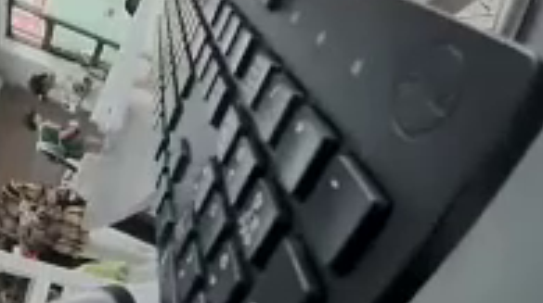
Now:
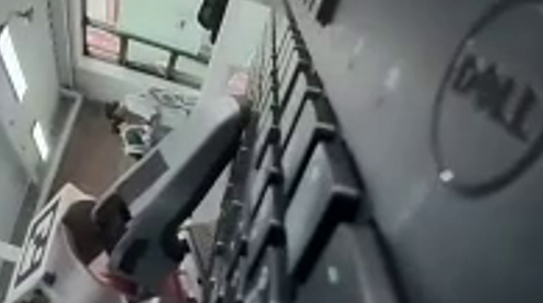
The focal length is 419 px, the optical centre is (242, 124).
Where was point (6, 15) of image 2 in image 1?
out of view
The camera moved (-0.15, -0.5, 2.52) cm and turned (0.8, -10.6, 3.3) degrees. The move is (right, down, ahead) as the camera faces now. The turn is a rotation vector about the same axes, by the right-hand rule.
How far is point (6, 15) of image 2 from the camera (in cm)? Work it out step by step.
In image 1: out of view, so can't triangulate
Depth ~ 344.0 cm
